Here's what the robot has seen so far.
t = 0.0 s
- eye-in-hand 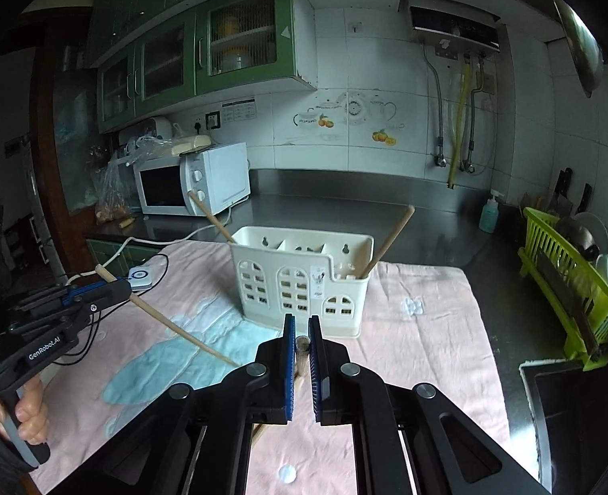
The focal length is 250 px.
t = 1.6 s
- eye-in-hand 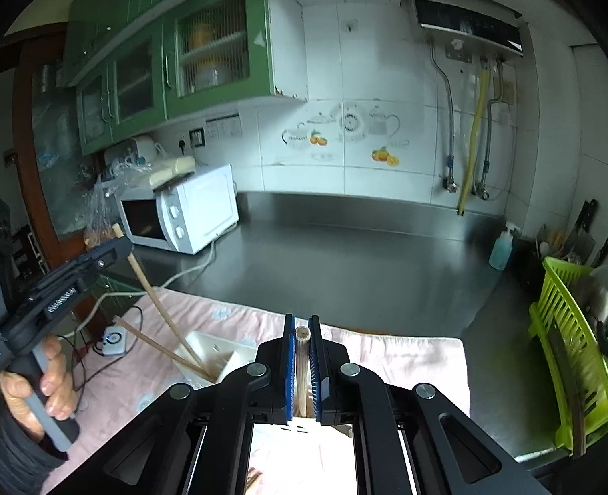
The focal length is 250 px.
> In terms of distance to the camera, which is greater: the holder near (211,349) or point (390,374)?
point (390,374)
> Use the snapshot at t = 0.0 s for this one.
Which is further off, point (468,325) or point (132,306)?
point (132,306)
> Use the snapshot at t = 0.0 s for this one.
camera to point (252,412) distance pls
5.8 centimeters
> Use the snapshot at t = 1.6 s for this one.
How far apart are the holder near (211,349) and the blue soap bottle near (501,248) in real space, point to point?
85.3 centimeters
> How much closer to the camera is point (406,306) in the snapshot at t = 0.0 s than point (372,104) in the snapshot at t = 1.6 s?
31.7 centimeters
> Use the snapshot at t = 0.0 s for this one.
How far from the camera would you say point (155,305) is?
41.7 centimeters
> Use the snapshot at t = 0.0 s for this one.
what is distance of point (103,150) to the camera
102.9 centimeters
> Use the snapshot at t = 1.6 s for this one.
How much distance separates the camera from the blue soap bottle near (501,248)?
61.9 centimeters
